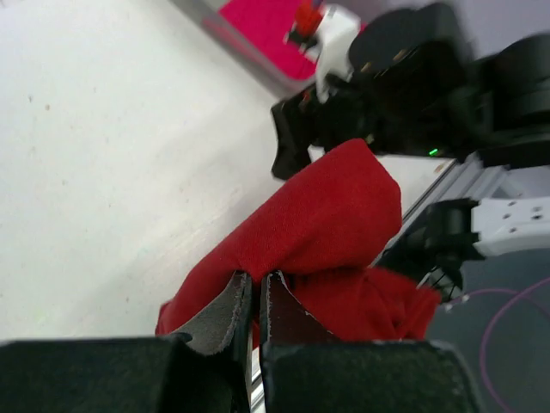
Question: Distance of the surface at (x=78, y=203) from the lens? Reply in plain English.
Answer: The photo places the surface at (x=78, y=203) at a depth of 45.7cm.

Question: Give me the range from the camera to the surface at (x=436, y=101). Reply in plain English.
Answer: Judging by eye, the surface at (x=436, y=101) is 22.8cm from the camera.

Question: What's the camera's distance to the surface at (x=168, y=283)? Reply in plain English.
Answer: The photo places the surface at (x=168, y=283) at a depth of 45.4cm.

